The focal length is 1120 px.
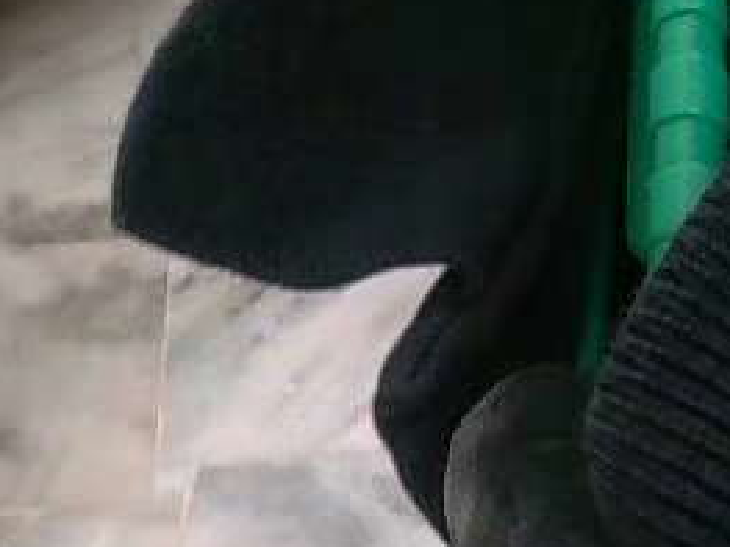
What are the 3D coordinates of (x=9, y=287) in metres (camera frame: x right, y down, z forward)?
(-0.379, 0.020, 1.320)

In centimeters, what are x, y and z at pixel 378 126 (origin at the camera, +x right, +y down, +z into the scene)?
(0.2, -1.3, 10.7)

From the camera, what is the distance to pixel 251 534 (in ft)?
3.271

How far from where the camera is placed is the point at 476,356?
123 mm

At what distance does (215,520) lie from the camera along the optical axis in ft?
3.346

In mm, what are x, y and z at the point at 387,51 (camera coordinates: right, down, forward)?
(3, -20, 105)

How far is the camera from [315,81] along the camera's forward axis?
0.100 metres

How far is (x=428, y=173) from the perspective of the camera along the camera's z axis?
11.3 cm

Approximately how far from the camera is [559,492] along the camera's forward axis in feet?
0.211

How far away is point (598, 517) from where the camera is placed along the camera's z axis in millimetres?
62

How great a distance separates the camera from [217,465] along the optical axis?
1061 millimetres

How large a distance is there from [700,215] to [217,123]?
0.148 feet

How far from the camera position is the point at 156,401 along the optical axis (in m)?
1.136
